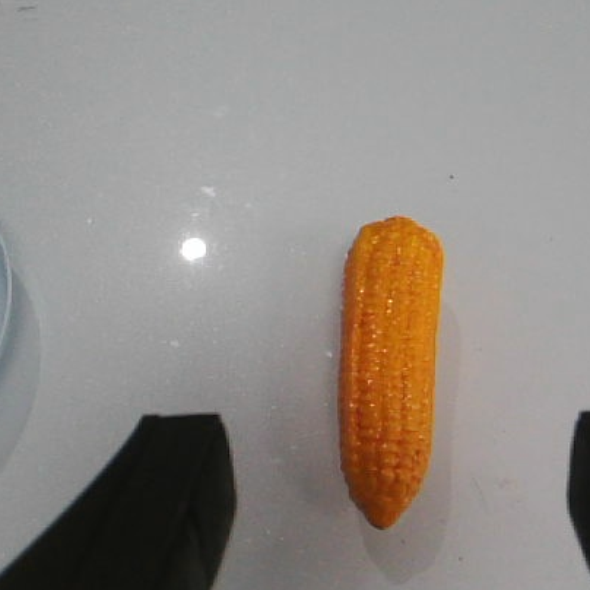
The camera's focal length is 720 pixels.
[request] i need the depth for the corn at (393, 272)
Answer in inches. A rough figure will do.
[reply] Maybe 12 in.
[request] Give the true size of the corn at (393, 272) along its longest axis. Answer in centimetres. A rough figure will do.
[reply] About 13 cm, I think.
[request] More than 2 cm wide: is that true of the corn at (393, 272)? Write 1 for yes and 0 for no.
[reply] 1
